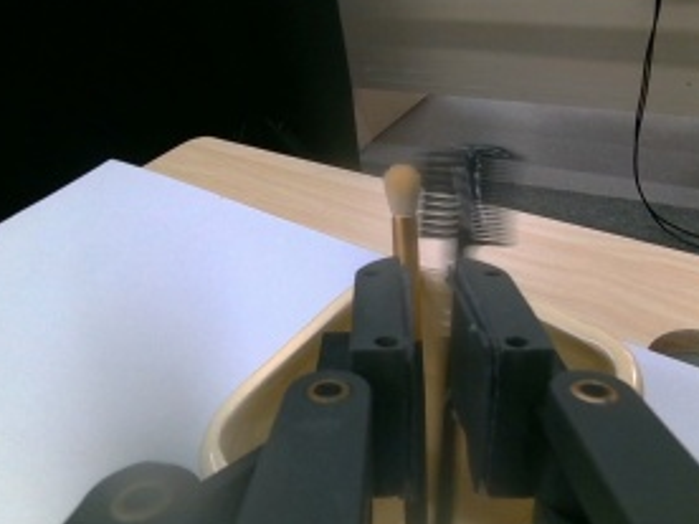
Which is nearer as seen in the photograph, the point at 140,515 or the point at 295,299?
the point at 140,515

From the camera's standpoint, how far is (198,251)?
1.318 feet

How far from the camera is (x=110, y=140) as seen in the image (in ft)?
4.234

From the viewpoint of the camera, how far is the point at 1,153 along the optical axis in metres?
1.128

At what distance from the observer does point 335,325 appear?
151 millimetres

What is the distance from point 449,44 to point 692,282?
1.298 m

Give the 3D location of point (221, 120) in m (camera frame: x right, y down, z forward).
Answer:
(-0.342, -0.383, 1.508)

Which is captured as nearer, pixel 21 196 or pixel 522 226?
pixel 522 226

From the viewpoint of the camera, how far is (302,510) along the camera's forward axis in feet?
0.156

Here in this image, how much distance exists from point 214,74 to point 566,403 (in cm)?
149.7

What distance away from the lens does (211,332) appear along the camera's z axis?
32.9 cm

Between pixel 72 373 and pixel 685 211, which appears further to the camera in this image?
pixel 685 211

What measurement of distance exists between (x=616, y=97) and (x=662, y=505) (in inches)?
55.34

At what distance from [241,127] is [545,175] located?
2.920 feet

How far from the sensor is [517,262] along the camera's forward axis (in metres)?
0.345

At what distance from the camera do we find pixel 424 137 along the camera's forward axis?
1912 millimetres

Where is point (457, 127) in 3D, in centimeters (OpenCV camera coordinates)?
(36.3, -45.1, 183.8)
